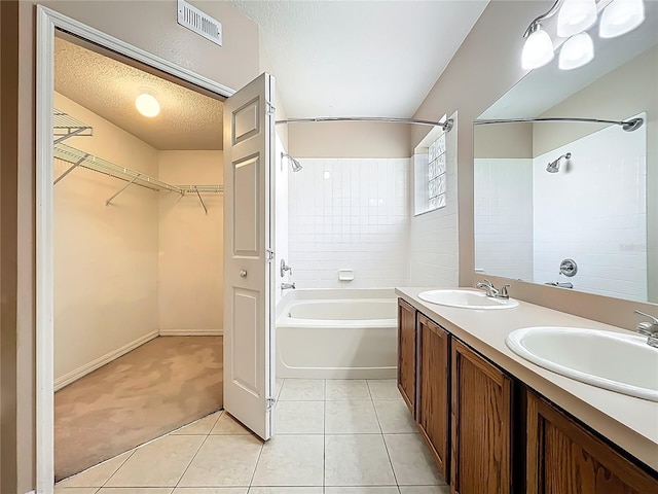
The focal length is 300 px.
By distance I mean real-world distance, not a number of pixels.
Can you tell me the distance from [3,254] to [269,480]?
1.52 meters

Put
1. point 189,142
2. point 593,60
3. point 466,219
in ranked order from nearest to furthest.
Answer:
point 593,60, point 466,219, point 189,142

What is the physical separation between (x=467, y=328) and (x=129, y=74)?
2.68m

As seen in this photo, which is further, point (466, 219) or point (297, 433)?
point (466, 219)

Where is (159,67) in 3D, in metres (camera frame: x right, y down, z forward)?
(-0.92, -0.98, 1.62)

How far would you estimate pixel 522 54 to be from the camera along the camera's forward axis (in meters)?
1.50

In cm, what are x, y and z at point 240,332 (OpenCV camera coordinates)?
(-57, 55, 190)

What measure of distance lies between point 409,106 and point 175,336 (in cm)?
394

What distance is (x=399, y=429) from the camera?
1.82 m

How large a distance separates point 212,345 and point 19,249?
8.17 ft

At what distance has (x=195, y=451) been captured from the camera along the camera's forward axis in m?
1.63

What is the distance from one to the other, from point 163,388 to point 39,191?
1.74 m

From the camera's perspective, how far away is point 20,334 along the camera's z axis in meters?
1.21

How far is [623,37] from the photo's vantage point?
1076 millimetres

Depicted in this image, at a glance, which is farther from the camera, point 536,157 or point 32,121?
point 536,157

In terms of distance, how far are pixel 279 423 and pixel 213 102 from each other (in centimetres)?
259

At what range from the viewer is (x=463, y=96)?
7.32ft

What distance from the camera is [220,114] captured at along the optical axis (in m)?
2.86

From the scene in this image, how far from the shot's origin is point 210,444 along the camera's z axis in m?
1.69

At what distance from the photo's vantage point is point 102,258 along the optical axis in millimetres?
2865

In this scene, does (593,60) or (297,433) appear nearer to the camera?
(593,60)

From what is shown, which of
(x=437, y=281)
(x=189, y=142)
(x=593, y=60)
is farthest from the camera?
(x=189, y=142)

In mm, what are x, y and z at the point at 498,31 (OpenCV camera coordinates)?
(1008, -1284, 1769)
